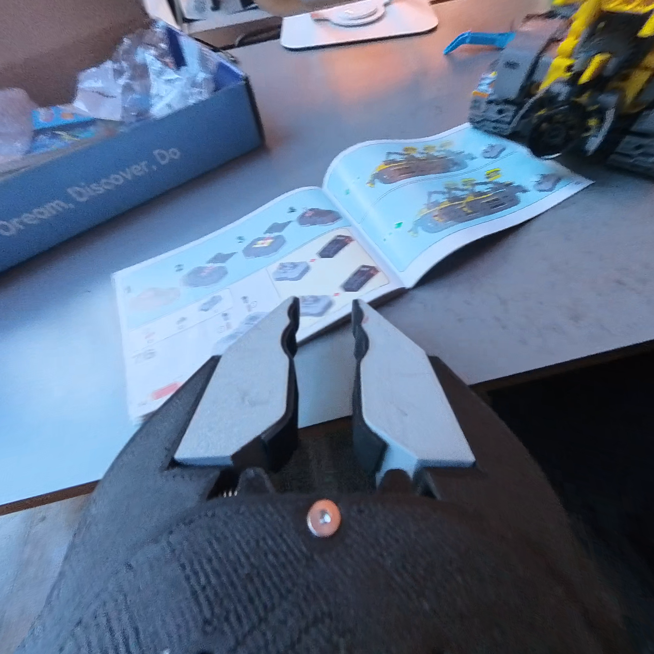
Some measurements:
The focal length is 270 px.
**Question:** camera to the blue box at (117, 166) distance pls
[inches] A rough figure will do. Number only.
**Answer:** 9

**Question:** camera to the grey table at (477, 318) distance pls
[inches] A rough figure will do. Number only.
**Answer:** 7

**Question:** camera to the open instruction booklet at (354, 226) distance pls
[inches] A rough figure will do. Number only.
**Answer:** 8

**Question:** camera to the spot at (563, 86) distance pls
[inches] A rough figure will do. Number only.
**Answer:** 7

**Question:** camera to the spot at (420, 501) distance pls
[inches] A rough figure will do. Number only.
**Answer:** 2

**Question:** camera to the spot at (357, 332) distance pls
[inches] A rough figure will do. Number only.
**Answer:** 4

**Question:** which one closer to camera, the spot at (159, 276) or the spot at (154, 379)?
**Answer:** spot at (154, 379)

